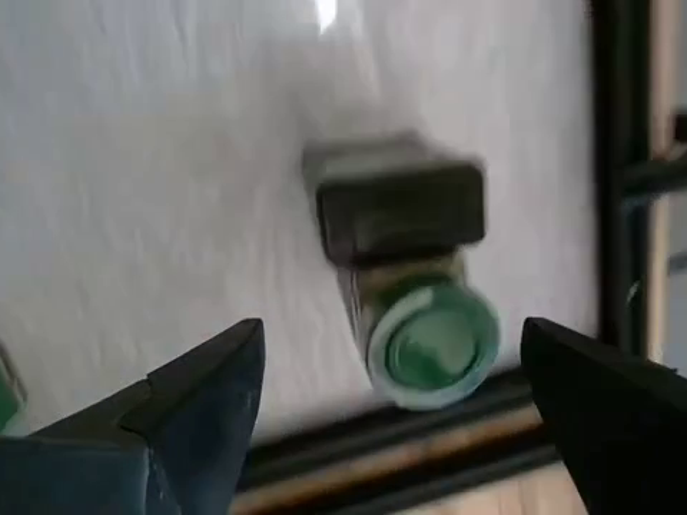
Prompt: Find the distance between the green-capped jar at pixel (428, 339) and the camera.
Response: Roughly 145mm from the viewpoint.

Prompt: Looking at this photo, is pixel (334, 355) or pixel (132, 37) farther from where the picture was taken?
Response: Pixel (334, 355) sits farther back.

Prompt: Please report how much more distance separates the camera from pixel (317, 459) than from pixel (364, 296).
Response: About 124mm further away.

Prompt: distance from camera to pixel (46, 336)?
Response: I'd estimate 239mm.

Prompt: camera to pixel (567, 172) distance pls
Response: Estimated at 247mm.

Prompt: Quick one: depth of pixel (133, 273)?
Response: Somewhere near 234mm.

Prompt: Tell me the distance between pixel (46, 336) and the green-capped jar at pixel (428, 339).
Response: Roughly 203mm.

